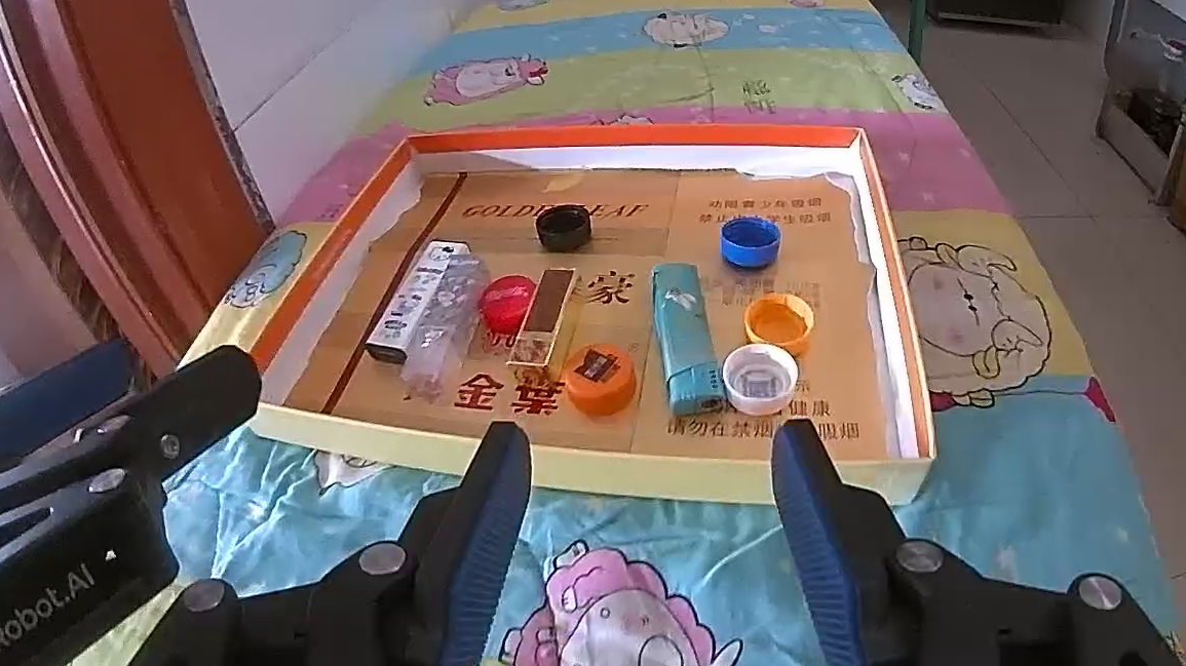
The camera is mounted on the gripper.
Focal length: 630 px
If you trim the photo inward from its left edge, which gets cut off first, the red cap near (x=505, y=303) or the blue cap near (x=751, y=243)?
the red cap

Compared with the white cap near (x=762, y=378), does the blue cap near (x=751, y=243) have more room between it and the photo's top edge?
no

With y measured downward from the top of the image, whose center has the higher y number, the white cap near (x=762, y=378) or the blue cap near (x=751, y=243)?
the white cap

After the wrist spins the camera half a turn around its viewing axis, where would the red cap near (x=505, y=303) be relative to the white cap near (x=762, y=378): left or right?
right

